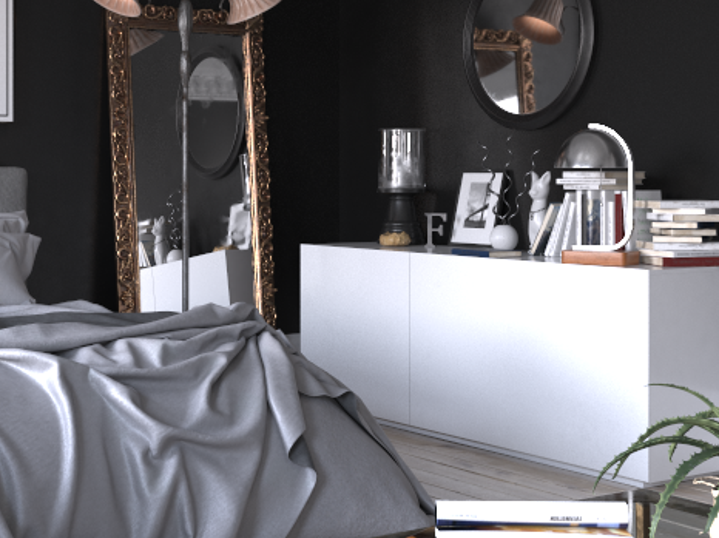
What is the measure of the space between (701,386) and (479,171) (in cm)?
191

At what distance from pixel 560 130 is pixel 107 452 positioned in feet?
10.8

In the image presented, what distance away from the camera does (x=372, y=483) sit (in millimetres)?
4695

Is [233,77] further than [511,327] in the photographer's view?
Yes

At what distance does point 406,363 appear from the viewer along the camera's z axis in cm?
672

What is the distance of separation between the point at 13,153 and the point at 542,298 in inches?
111

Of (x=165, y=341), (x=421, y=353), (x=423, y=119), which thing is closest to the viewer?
(x=165, y=341)

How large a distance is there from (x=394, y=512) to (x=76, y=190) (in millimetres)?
3188

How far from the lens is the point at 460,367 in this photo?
21.0ft

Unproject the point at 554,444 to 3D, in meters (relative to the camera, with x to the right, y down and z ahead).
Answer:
(0.82, 0.74, 5.96)

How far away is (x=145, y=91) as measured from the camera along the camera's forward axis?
7.30 metres

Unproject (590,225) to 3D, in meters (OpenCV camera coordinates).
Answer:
(1.01, -0.19, 6.11)

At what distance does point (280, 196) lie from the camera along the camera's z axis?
794 cm

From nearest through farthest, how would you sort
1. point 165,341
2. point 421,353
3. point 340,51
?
point 165,341, point 421,353, point 340,51

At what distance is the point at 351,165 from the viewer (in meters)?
8.10

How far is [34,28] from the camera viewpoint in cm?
695

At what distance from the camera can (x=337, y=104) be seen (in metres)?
8.16

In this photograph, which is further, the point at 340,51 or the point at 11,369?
the point at 340,51

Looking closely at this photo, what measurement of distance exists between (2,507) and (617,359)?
106 inches

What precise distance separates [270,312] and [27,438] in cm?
368

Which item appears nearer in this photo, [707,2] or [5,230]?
[707,2]

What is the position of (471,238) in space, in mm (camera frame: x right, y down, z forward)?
(574, -162, 7135)

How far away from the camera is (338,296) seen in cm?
715
